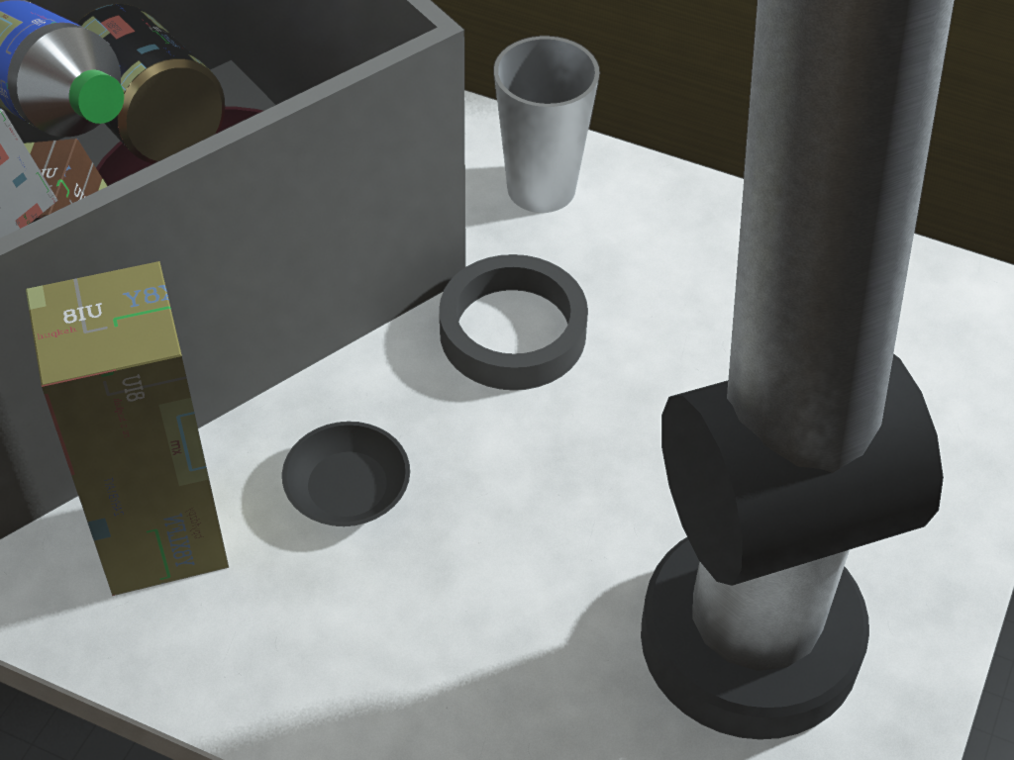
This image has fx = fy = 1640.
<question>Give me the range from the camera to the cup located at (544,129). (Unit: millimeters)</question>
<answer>1105</answer>
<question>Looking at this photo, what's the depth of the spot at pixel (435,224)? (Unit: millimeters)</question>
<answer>1076</answer>
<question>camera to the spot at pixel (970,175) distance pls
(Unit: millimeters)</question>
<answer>1486</answer>
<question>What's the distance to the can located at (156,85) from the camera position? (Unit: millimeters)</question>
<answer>1048</answer>
